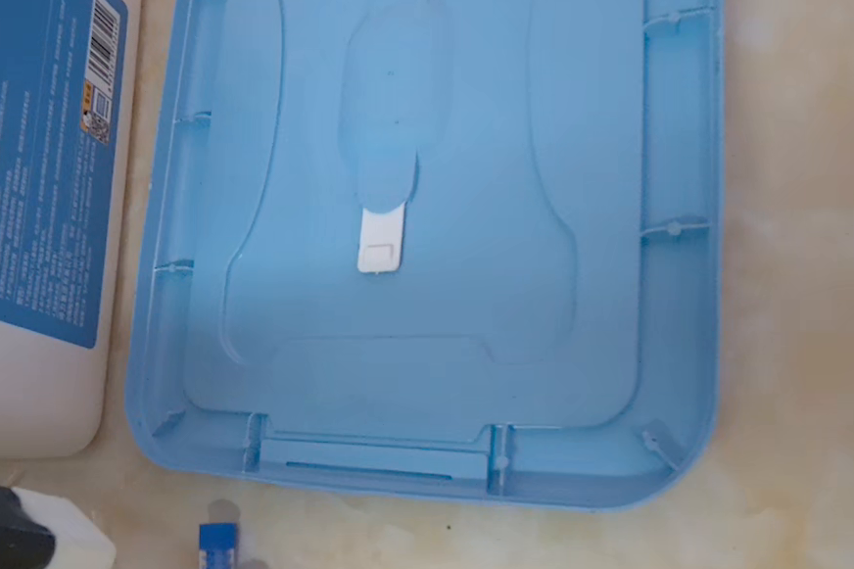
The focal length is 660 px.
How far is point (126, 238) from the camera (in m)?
0.354
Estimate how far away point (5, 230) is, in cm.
27.9
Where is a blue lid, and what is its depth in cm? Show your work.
Position in the image: (450, 116)
Edge pixels: (159, 128), (720, 139)
Apparent size = sqrt((720 - 159)**2 + (139 - 128)**2) = 561 px
Actual size ~ 25.2 cm
Depth = focal length * actual size / apparent size = 660 * 25.2 / 561 = 29.6 cm
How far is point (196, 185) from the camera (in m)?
0.331
